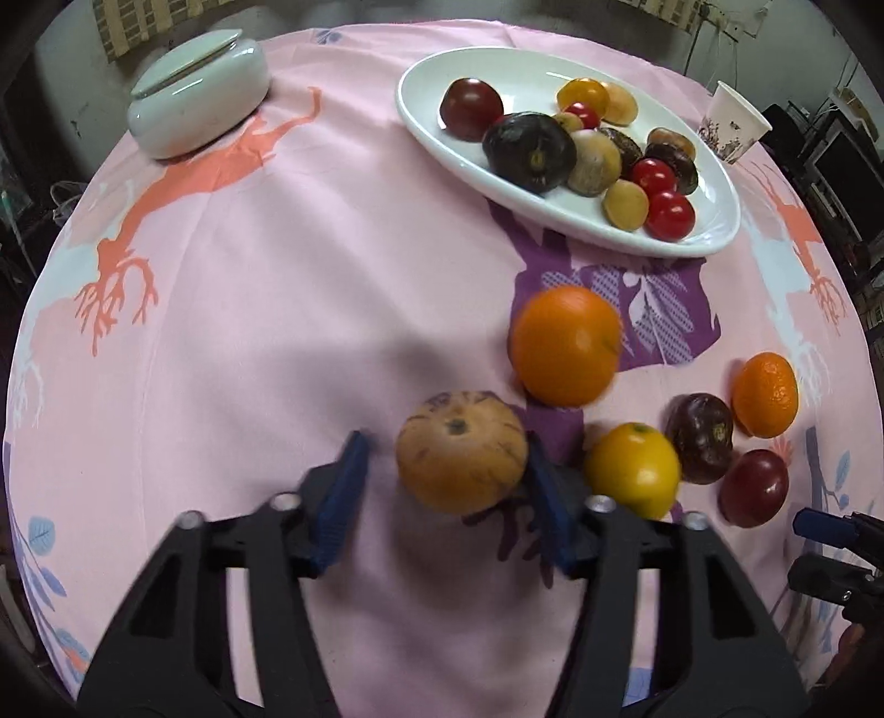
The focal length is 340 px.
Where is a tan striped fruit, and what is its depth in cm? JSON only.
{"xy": [462, 450], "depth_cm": 9.1}
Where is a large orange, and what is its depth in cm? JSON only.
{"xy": [567, 346], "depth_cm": 10.4}
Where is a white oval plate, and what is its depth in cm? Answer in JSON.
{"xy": [525, 72], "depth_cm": 21.9}
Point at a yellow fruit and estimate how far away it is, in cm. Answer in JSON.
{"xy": [633, 470], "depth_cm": 9.2}
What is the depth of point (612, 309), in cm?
10.8
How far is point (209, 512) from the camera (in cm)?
10.3
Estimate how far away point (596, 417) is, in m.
0.130
